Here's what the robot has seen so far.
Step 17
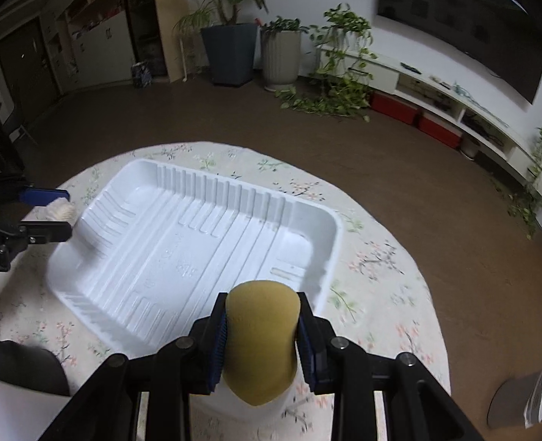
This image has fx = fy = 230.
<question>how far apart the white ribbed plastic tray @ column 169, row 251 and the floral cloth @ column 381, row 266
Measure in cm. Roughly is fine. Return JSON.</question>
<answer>{"answer_cm": 22}</answer>
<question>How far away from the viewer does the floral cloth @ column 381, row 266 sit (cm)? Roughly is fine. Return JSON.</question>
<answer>{"answer_cm": 22}</answer>
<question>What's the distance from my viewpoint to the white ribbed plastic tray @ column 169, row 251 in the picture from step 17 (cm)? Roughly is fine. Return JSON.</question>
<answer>{"answer_cm": 23}</answer>
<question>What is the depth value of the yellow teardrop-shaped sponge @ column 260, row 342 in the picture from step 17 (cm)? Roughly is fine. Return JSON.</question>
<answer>{"answer_cm": 8}</answer>
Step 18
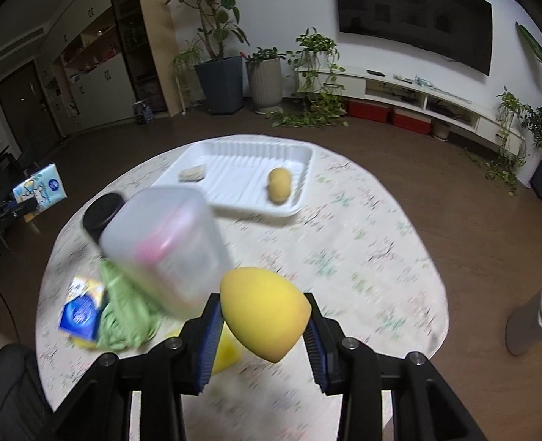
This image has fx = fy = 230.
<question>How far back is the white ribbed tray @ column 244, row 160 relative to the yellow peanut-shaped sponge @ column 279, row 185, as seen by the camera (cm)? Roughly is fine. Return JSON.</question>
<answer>{"answer_cm": 12}</answer>
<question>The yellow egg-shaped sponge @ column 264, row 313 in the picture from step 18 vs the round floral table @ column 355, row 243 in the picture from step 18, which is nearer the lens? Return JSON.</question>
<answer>{"answer": "yellow egg-shaped sponge"}</answer>
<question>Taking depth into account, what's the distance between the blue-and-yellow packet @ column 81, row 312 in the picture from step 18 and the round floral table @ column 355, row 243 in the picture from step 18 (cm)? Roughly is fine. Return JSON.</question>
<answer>{"answer_cm": 37}</answer>
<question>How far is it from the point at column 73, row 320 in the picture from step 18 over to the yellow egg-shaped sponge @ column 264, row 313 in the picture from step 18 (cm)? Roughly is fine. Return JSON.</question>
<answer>{"answer_cm": 26}</answer>
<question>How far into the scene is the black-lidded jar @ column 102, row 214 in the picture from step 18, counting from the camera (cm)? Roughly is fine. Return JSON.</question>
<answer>{"answer_cm": 23}</answer>
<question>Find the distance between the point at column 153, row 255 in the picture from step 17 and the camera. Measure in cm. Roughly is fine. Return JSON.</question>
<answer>{"answer_cm": 22}</answer>
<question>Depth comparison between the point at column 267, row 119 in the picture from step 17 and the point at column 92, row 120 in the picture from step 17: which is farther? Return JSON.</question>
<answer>{"answer": "point at column 92, row 120 in the picture from step 17"}</answer>
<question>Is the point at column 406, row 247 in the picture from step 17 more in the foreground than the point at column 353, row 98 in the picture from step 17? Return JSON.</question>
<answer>{"answer": true}</answer>
